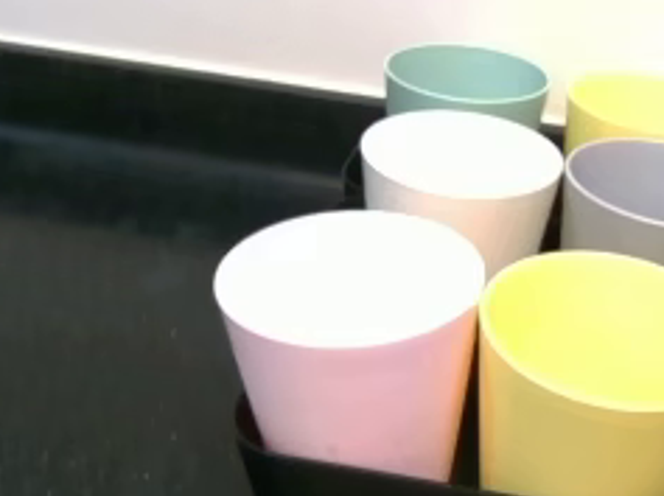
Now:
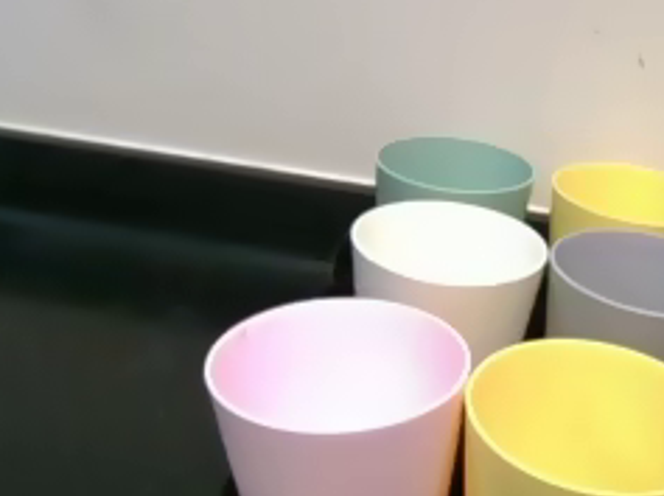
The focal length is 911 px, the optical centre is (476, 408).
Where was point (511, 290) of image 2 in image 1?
[525, 202]
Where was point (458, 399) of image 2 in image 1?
[472, 313]
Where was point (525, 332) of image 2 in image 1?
[540, 244]
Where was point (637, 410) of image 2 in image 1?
[654, 324]
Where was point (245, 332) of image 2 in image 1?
[254, 245]
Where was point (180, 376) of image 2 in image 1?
[190, 293]
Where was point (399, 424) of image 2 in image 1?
[412, 339]
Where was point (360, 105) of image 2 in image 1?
[367, 11]
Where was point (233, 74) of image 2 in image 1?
out of view
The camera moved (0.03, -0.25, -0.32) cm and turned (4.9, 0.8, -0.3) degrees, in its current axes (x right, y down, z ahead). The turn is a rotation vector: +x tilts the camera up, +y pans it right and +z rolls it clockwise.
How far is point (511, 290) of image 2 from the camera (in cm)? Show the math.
Same point in image 1: (525, 202)
Lens distortion: small
With the camera's turn undone = (525, 202) rotated by (-4.9, -0.8, 0.3) degrees = (512, 283)
Disparity in y = 283 − 290 = -7 px, too small to triangulate
Estimated depth ≈ 32.4 cm
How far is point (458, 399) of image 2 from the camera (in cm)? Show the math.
Same point in image 1: (472, 313)
Lens distortion: small
With the camera's turn undone = (472, 313) rotated by (-4.9, -0.8, 0.3) degrees = (460, 391)
Disparity in y = 391 − 399 = -8 px, too small to triangulate
Estimated depth ≈ 25.9 cm
